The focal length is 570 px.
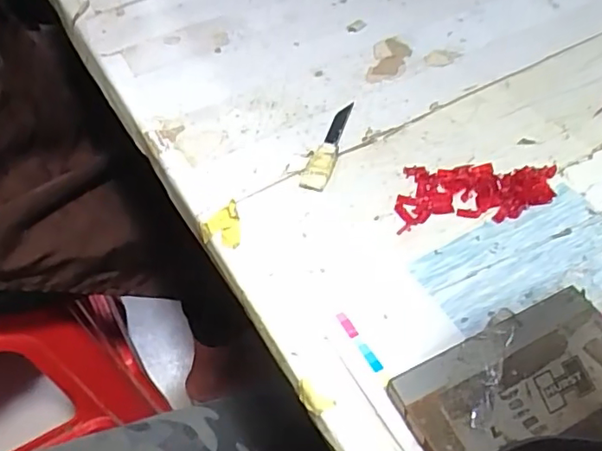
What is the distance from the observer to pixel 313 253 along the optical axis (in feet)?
0.970

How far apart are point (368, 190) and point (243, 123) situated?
99 millimetres

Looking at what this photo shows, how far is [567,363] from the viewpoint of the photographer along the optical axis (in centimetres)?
23.4

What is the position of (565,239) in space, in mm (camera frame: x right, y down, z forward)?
(133, 7, 286)

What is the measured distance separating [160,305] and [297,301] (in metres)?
0.893

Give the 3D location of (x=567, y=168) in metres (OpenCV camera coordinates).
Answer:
(0.148, -0.032, 0.316)

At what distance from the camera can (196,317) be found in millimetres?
735

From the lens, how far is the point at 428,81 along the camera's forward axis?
376 millimetres

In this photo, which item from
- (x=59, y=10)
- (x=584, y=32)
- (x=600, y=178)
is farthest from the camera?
(x=59, y=10)

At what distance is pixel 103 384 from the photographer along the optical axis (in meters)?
0.808

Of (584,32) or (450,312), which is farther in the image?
(584,32)

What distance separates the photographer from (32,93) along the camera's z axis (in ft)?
1.886

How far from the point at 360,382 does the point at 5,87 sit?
467mm

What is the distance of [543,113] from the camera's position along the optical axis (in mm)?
346

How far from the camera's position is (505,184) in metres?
0.309

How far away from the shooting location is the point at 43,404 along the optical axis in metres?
1.021

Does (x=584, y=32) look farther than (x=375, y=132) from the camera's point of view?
Yes

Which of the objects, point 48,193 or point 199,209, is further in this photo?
point 48,193

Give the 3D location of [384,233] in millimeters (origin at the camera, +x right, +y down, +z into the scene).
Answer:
(44, 4, 300)

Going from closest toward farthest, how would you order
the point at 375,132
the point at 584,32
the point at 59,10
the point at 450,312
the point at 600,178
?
the point at 450,312
the point at 600,178
the point at 375,132
the point at 584,32
the point at 59,10

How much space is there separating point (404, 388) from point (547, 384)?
0.189 ft

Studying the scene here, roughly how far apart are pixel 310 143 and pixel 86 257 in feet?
1.076

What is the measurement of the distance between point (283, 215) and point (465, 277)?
0.101 metres
